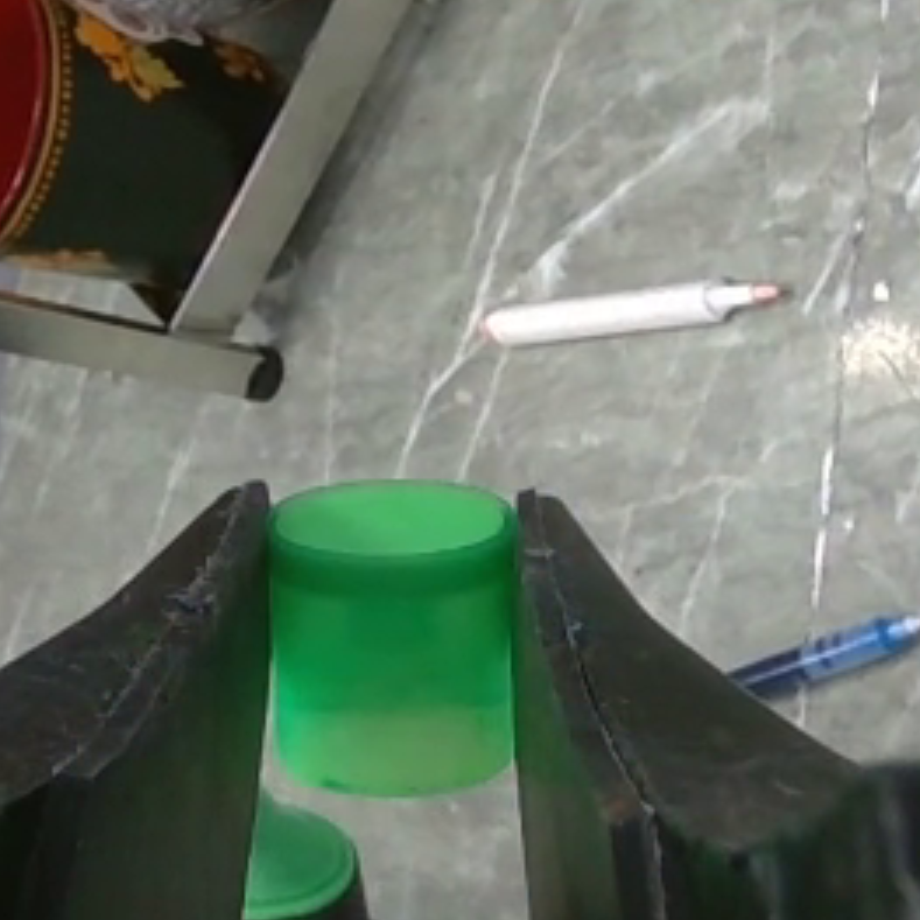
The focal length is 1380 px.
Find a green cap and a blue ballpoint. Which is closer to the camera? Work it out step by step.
Green cap: at (393, 641), depth ≈ 13.9 cm
Blue ballpoint: at (823, 652), depth ≈ 35.3 cm
Compare the depths: 13.9 < 35.3
Closer: green cap
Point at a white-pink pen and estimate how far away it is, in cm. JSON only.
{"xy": [634, 313], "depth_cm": 41.7}
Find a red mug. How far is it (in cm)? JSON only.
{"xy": [43, 124], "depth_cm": 45.2}
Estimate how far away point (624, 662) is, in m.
0.096
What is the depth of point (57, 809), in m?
0.067
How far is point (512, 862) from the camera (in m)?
0.431
